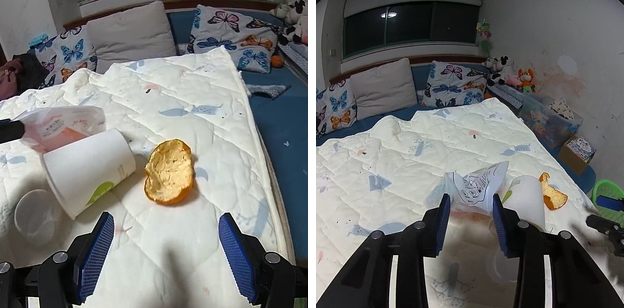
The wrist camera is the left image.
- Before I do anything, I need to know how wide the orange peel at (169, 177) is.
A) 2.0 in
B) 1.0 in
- A)
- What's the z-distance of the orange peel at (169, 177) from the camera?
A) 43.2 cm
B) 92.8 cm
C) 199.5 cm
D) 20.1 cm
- D)
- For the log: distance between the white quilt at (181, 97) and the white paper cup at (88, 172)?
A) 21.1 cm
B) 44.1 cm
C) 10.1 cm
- A)
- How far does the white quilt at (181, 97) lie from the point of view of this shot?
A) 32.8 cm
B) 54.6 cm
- A)
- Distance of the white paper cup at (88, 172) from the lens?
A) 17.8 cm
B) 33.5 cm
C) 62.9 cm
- A)
